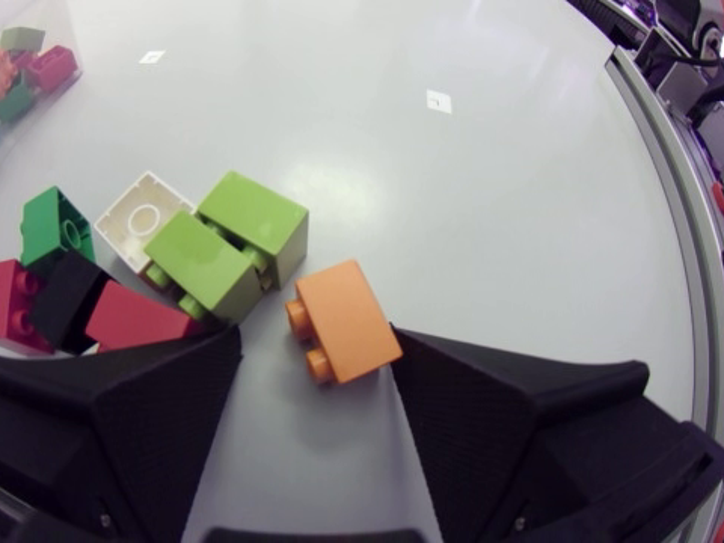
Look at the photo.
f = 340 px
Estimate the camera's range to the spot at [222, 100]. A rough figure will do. Somewhere near 16 cm.
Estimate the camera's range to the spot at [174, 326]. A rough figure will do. Somewhere near 8 cm.
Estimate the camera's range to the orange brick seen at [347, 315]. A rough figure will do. Somewhere near 10 cm.
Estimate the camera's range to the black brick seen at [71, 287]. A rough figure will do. Somewhere near 8 cm.
